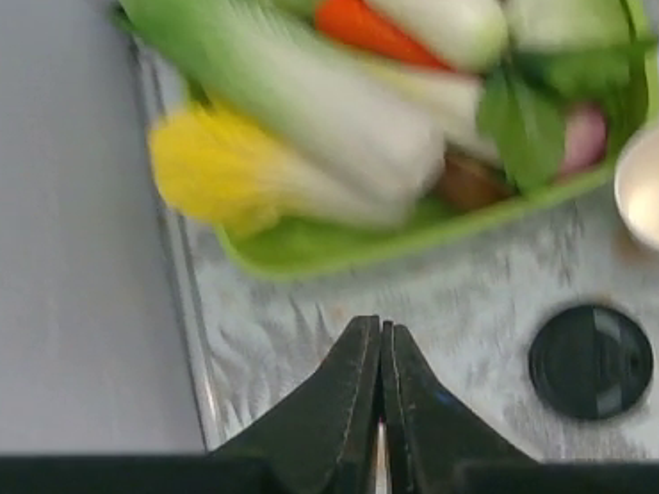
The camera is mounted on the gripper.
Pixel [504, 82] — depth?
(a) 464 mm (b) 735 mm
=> a
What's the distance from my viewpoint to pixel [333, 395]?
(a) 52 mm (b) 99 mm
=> b
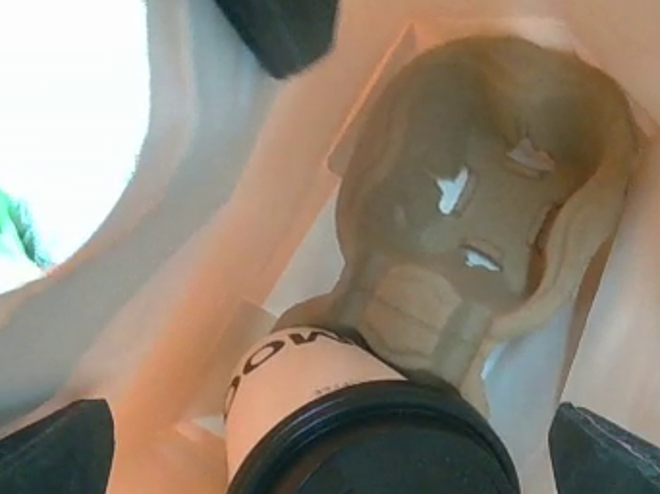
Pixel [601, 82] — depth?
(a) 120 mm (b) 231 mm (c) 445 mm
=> b
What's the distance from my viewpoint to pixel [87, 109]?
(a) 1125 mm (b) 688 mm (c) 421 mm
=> c
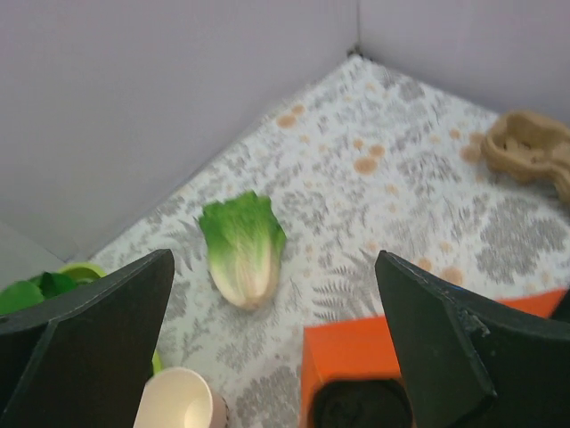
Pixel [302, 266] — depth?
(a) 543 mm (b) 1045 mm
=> a
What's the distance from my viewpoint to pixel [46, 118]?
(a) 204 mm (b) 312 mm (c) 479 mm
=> c
